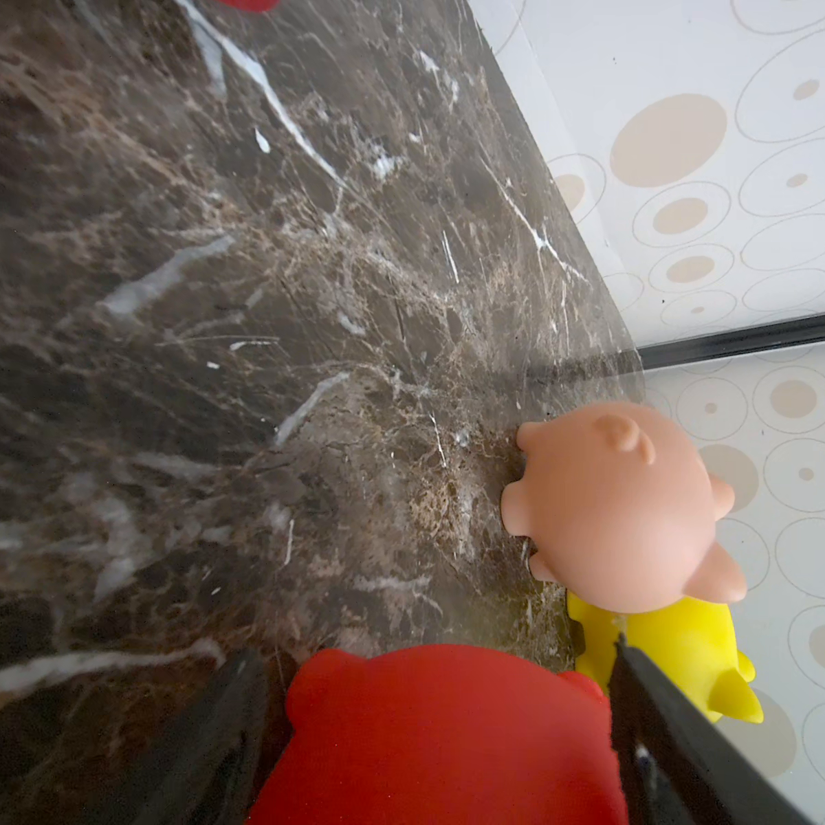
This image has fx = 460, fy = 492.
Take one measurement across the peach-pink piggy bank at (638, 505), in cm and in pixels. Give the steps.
Actual span ≈ 13.9 cm
Edges: (503, 520), (733, 495)
Span in the image = √((733 - 503)² + (520 - 495)²) = 231 px
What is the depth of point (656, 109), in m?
0.430
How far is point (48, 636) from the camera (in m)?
0.090
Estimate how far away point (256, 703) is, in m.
0.092
